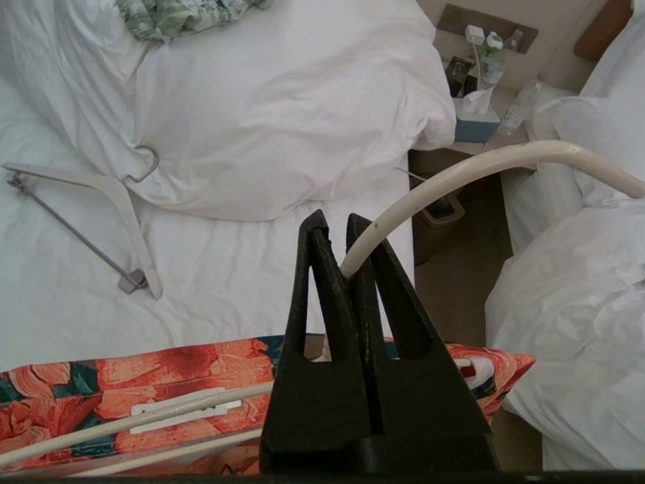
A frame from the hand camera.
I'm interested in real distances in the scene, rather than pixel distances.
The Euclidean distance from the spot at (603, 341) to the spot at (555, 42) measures 100.7 centimeters.
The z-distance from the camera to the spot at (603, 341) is 96.9 centimeters.
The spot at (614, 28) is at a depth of 135.0 centimeters.
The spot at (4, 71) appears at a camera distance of 102.6 centimeters.
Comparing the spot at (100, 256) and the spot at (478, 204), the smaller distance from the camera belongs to the spot at (100, 256).
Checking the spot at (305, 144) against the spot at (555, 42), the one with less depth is the spot at (305, 144).
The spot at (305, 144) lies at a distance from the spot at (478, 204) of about 113.7 centimeters.
